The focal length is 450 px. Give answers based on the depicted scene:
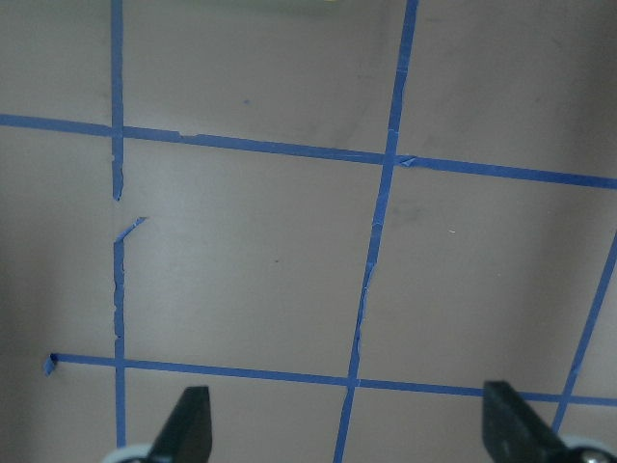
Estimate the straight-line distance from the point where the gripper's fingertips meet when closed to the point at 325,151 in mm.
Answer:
275

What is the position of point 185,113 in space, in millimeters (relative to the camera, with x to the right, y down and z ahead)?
(-108, -104, 389)

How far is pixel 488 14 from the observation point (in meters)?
0.37

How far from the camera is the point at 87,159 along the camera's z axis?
0.40 metres

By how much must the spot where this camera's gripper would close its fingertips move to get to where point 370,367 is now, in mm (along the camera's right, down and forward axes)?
(52, 85, 313)

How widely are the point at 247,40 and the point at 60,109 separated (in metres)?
0.17

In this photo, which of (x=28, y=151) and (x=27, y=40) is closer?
(x=27, y=40)

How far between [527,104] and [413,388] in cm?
30.5

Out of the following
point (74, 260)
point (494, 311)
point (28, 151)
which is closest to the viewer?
point (28, 151)

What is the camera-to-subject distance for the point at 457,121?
397 mm

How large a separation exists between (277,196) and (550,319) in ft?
1.01

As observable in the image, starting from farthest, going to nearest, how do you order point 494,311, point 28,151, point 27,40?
point 494,311
point 28,151
point 27,40

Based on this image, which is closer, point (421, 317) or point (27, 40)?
point (27, 40)

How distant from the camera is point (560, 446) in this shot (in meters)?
0.11

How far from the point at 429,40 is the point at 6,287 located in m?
0.46

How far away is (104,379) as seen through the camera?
1.541ft

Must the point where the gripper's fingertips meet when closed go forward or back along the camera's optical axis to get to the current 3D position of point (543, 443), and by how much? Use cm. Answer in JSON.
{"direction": "back", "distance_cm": 5.1}

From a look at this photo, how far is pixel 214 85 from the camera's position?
38.3cm

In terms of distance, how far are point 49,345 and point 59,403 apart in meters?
0.07

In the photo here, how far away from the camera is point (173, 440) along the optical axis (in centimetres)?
11.2

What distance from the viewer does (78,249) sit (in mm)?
425

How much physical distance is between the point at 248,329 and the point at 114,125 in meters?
0.23

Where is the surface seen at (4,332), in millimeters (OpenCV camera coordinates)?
(-309, 100, 450)

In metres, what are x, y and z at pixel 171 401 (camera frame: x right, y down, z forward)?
(-0.149, 0.181, 0.480)

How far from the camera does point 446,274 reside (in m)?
0.44

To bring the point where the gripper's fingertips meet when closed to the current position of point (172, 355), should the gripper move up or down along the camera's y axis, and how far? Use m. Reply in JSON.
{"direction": "down", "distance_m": 0.069}
